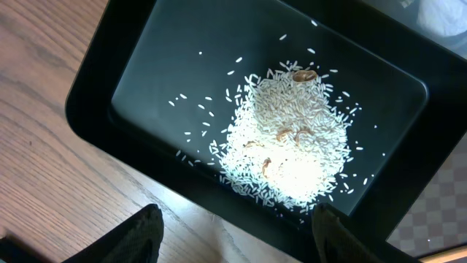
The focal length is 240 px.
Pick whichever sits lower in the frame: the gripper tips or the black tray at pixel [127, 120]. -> the gripper tips
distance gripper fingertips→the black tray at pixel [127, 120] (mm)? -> 169 mm
